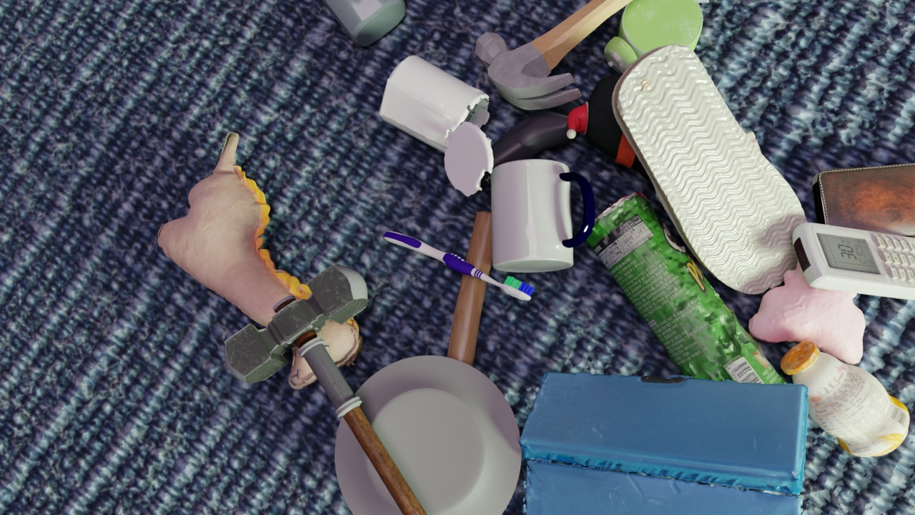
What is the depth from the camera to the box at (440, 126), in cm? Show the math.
Opposite edges: (391, 73), (492, 170)
Actual size across the line of sight ≈ 14.3 cm
Apparent size = √((492 - 391)² + (170 - 73)²) = 140 px
Focal length ≈ 660 px
Depth = focal length × actual size / apparent size = 660 × 14.3 / 140 = 67.4 cm
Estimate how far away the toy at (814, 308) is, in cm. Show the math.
Opposite edges: (749, 320), (863, 350)
Actual size across the line of sight ≈ 10.9 cm
Apparent size = √((863 - 749)² + (350 - 320)²) = 118 px
Depth = focal length × actual size / apparent size = 660 × 10.9 / 118 = 61.0 cm
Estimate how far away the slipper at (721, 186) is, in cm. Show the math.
Opposite edges: (628, 67), (781, 282)
Actual size across the line of sight ≈ 23.7 cm
Apparent size = √((781 - 628)² + (282 - 67)²) = 264 px
Depth = focal length × actual size / apparent size = 660 × 23.7 / 264 = 59.2 cm
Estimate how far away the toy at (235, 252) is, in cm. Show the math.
Opposite edges: (192, 187), (314, 382)
Actual size across the line of sight ≈ 24.5 cm
Apparent size = √((314 - 192)² + (382 - 187)²) = 230 px
Depth = focal length × actual size / apparent size = 660 × 24.5 / 230 = 70.3 cm
